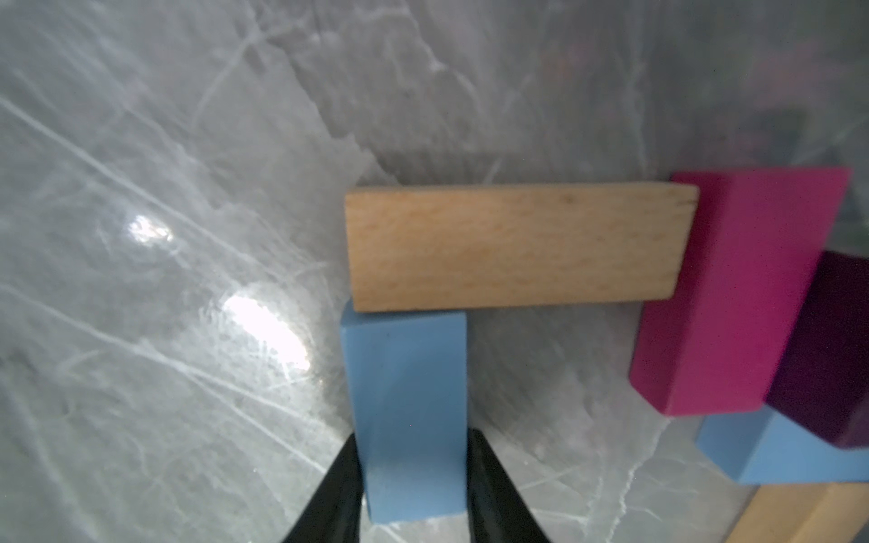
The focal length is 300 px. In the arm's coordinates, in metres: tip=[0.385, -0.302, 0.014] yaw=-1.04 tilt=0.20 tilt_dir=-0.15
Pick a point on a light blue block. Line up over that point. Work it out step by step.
Light blue block: at (405, 351)
Where the gripper would land: (424, 445)
Gap right in the picture: about -0.005 m
Gap up in the picture: about 0.040 m
Picture right, in the arm's axes = (cos(yaw), sin(yaw)) = (cos(-1.04), sin(-1.04)) = (0.506, -0.862)
Picture up, in the arm's axes = (-sin(yaw), cos(yaw)) = (0.862, 0.506)
Move = gap right * picture right + gap up * picture up = -0.005 * (0.506, -0.862) + 0.040 * (0.862, 0.506) = (0.032, 0.025) m
New position = tip + move = (0.385, -0.302) + (0.032, 0.025) = (0.417, -0.277) m
Distance to move = sqrt(0.032^2 + 0.025^2) = 0.041 m
Lined up before the move (within 0.02 m)? 0.041 >= 0.02, so no
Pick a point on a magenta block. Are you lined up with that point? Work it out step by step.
Magenta block: at (713, 334)
Where the gripper would land: (424, 445)
Gap right in the picture: about 0.068 m
Gap up in the picture: about 0.041 m
Picture right, in the arm's axes = (cos(yaw), sin(yaw)) = (cos(-1.04), sin(-1.04)) = (0.506, -0.862)
Picture up, in the arm's axes = (-sin(yaw), cos(yaw)) = (0.862, 0.506)
Move = gap right * picture right + gap up * picture up = 0.068 * (0.506, -0.862) + 0.041 * (0.862, 0.506) = (0.070, -0.038) m
New position = tip + move = (0.385, -0.302) + (0.070, -0.038) = (0.455, -0.340) m
Distance to move = sqrt(0.070^2 + (-0.038)^2) = 0.080 m
Lined up (within 0.02 m)? 0.080 >= 0.02, so no
